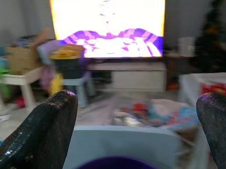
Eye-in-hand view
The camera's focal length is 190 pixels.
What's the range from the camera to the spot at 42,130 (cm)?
6.5 cm or so.

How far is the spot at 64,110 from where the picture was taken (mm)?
83 mm or so.

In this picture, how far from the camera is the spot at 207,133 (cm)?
Maybe 9.2 cm.

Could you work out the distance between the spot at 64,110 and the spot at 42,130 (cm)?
Somewhere around 1.9 cm.

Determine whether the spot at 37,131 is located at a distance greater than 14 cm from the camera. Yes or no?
No.

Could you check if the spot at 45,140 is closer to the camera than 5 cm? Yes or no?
No.

